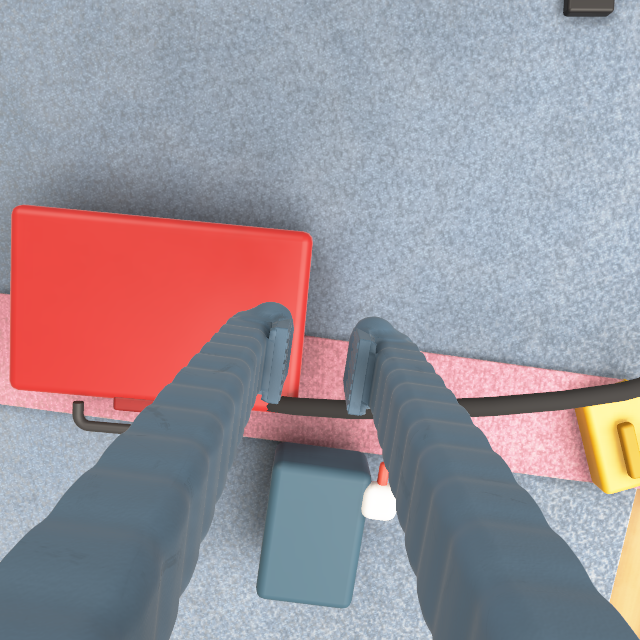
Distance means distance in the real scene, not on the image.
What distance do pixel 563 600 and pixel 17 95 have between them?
1.740 feet

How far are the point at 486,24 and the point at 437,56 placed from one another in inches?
1.84

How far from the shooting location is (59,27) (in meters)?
0.462

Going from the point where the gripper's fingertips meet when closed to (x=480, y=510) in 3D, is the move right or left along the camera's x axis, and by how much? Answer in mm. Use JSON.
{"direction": "right", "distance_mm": 34}

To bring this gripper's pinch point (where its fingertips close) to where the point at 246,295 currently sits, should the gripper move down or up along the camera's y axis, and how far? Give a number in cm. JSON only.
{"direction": "up", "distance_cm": 3.7}

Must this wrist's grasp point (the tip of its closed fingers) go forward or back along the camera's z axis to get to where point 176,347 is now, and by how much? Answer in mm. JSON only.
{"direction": "forward", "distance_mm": 118}

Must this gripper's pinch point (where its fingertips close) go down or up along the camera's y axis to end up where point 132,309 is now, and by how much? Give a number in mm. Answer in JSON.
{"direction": "up", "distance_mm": 27}

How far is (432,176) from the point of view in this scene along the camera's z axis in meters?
0.483

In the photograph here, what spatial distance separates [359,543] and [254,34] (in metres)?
0.423

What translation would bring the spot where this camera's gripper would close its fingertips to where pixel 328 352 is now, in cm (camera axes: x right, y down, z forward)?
(0.8, 0.9, 19.7)

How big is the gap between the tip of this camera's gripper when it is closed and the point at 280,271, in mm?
127

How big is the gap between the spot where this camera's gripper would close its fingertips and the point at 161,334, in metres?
0.166

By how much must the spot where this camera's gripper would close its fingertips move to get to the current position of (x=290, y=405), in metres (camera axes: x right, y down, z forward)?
(-0.021, 0.044, 0.115)

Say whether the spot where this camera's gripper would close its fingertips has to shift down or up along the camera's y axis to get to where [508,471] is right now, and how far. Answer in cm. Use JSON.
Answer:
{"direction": "down", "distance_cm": 1.8}

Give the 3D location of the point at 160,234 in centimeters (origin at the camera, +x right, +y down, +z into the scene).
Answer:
(-11.5, -6.2, 40.8)

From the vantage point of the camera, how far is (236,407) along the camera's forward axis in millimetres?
178

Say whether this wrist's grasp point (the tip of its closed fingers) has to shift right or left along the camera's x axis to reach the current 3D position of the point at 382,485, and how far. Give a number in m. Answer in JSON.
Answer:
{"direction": "right", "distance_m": 0.050}

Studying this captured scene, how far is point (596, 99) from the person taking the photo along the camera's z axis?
1.557ft

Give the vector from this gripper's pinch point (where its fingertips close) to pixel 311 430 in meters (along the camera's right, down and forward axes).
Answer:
(-0.007, 0.080, 0.208)

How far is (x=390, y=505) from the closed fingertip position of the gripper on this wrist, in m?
0.196
